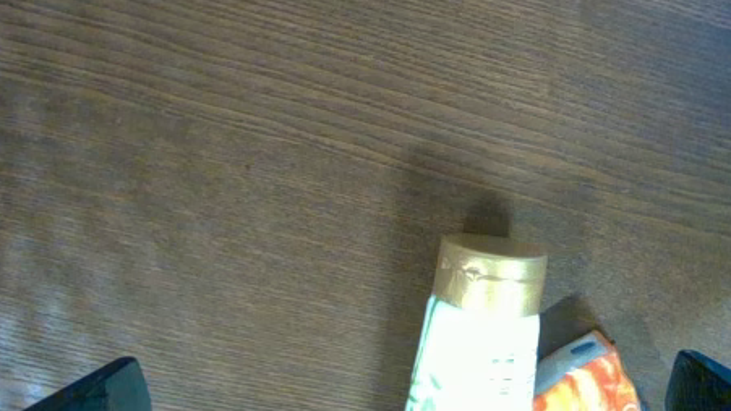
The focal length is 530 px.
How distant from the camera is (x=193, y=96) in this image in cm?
25.5

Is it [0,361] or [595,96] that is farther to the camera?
[0,361]

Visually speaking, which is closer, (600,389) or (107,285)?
(600,389)

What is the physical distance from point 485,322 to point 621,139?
0.118 metres

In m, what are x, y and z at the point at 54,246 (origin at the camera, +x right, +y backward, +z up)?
(-0.148, -0.265, -0.020)

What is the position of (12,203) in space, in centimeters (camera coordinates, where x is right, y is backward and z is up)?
(-16.6, -26.3, 0.1)

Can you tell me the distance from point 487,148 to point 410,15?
2.88 inches

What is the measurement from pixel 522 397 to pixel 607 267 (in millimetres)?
83

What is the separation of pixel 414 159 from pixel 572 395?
13.4 centimetres

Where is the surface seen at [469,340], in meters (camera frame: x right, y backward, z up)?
(0.043, -0.217, -0.056)

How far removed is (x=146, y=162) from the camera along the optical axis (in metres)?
0.259

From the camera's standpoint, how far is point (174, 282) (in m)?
0.265

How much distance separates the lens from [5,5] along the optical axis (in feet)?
0.831

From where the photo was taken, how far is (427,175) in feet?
0.838

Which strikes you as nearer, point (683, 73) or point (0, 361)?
point (683, 73)

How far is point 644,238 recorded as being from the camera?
0.255 meters

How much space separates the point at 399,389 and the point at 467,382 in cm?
5.8

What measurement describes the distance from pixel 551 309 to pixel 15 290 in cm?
26.3

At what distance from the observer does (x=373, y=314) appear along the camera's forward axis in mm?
263

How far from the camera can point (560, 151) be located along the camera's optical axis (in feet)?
0.826

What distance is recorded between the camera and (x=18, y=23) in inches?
10.00
